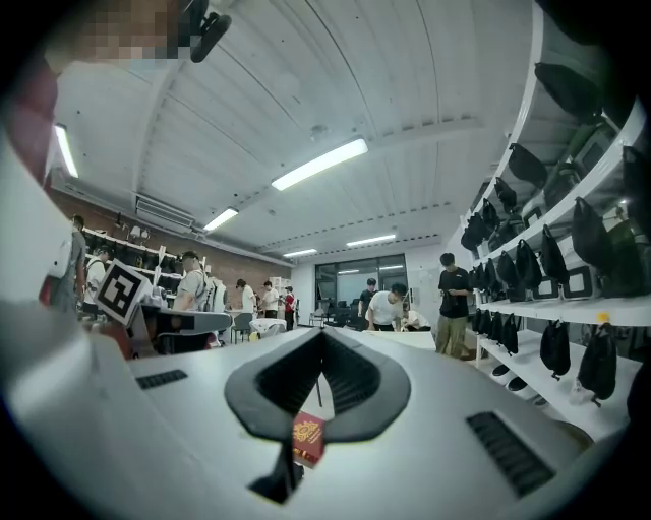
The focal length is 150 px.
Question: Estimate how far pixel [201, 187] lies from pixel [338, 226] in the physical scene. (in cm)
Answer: 301.2 cm.

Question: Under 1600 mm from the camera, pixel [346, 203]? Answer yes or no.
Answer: No.

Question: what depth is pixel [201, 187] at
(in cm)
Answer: 211.4 cm.

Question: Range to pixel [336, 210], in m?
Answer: 3.062 m.

